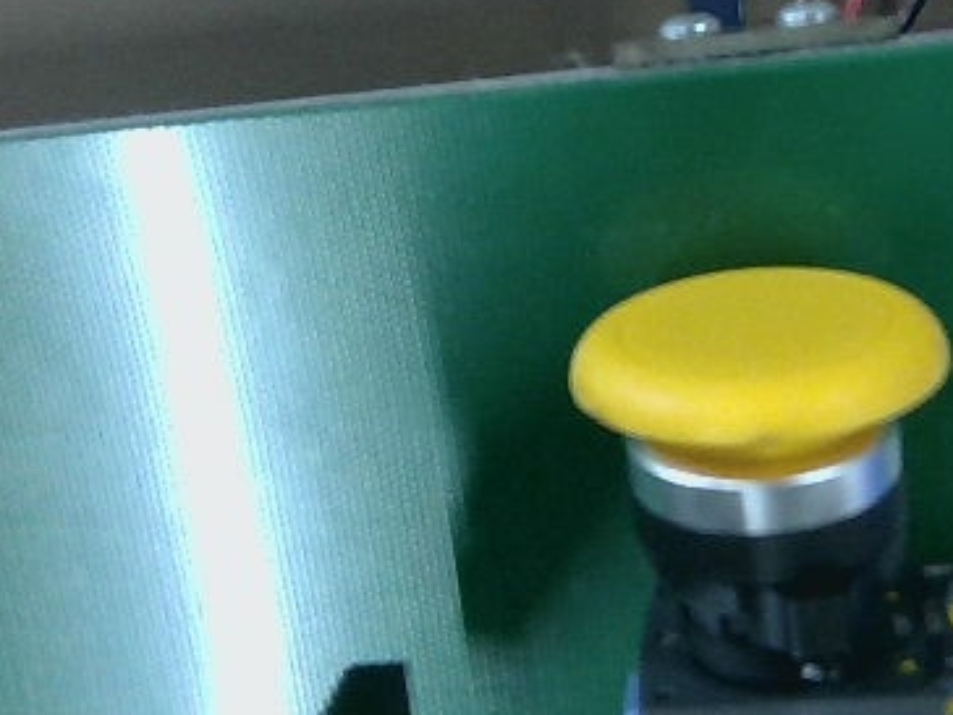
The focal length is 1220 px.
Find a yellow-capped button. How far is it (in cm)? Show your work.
Position in the image: (765, 373)
Opposite edges: (572, 373), (946, 373)
Apparent size = 946 - 572 = 374 px
Physical size: about 3.9 cm
Distance = focal length * physical size / apparent size = 1220 * 3.9 / 374 = 12.7 cm
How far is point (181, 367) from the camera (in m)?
0.153
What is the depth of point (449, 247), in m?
0.148
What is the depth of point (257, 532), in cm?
15.7
